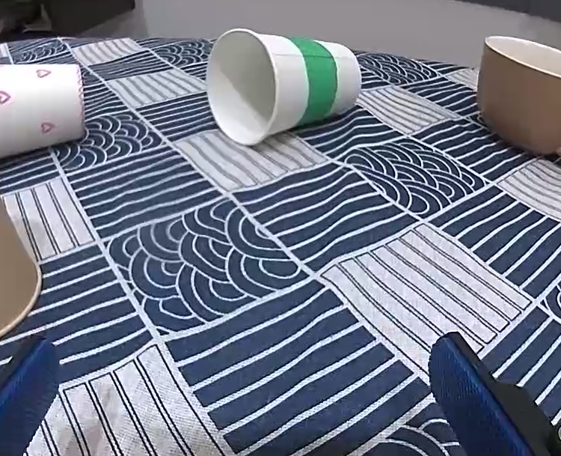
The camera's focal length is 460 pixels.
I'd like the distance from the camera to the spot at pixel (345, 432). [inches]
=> 5.6 inches
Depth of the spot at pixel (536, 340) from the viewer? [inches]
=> 6.8 inches
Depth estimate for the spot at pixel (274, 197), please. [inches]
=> 9.8 inches
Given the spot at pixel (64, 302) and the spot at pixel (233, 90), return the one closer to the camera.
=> the spot at pixel (64, 302)
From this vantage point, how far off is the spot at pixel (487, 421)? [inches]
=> 3.3 inches
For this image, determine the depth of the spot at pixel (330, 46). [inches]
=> 11.9 inches
